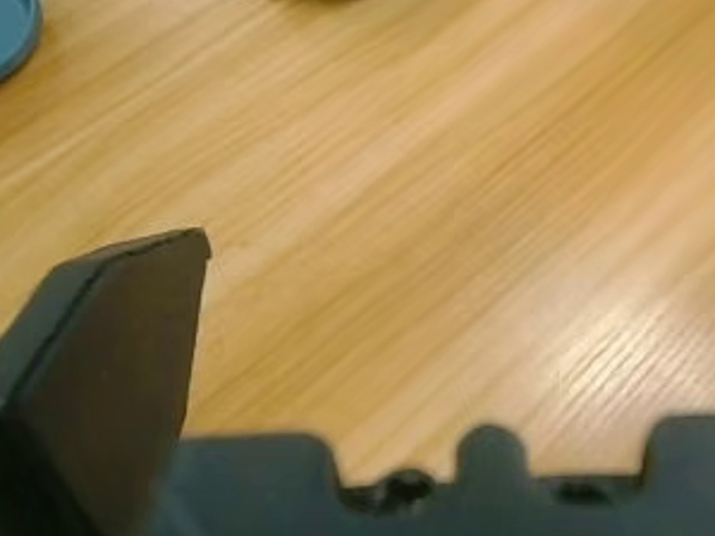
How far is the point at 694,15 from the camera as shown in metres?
0.34

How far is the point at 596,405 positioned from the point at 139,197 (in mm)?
202

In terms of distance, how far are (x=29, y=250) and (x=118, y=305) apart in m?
0.22

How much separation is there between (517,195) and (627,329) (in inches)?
2.93

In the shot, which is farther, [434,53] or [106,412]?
[434,53]

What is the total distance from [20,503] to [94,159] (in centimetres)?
24.8

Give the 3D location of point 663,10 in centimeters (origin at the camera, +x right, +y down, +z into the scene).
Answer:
(15.2, -12.9, 33.8)

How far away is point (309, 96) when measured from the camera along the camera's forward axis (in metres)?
0.32

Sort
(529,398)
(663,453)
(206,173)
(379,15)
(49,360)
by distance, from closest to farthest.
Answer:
(663,453)
(49,360)
(529,398)
(206,173)
(379,15)

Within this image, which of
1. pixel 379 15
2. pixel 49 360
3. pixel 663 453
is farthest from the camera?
pixel 379 15

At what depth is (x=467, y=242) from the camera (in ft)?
0.97

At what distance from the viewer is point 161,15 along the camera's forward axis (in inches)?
13.19

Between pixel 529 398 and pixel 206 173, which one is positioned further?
pixel 206 173

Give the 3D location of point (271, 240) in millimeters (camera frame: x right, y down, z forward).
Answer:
(-34, -11, 297)

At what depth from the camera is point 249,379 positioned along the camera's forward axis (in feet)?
0.91

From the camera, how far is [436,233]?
0.30m

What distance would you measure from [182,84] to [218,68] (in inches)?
0.67

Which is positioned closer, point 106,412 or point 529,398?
point 106,412

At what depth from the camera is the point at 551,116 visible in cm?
31.7

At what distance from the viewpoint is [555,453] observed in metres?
0.27

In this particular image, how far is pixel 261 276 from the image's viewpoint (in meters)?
0.29

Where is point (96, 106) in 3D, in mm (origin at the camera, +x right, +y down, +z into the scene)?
(-107, -67, 319)
